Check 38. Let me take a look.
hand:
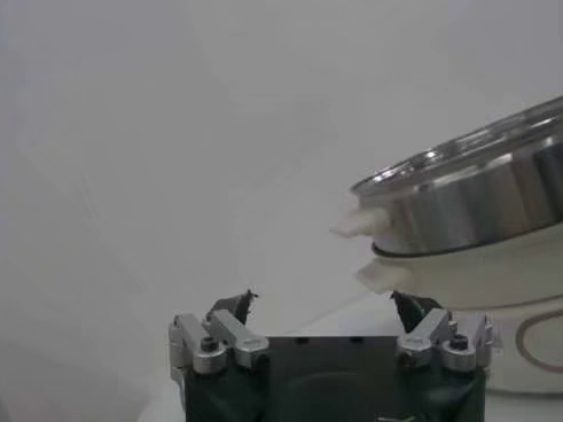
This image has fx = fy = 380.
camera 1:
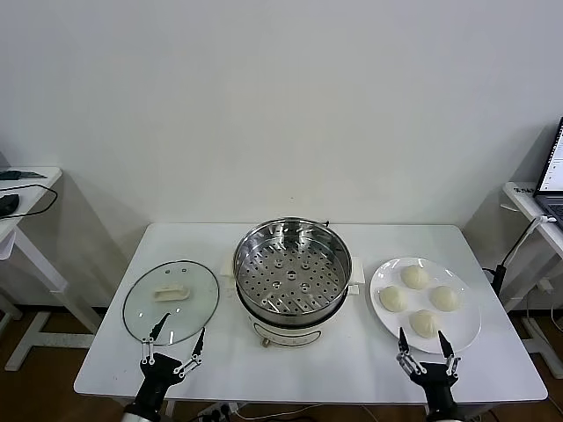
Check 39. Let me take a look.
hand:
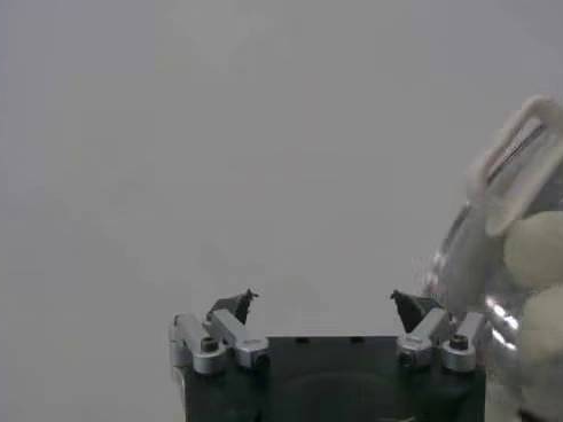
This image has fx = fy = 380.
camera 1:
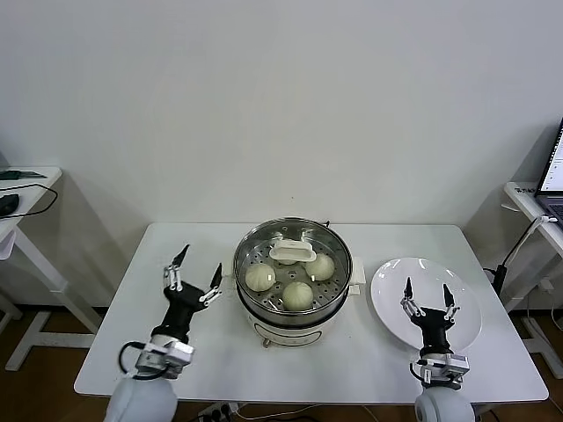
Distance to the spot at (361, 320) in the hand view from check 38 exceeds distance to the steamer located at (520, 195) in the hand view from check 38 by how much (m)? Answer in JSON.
{"value_m": 0.366}

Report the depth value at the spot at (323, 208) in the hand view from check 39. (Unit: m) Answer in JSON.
{"value_m": 0.560}

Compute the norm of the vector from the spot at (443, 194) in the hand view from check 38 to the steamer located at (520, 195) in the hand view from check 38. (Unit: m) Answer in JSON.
{"value_m": 0.054}

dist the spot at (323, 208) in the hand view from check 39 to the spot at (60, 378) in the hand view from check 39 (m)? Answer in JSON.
{"value_m": 0.427}

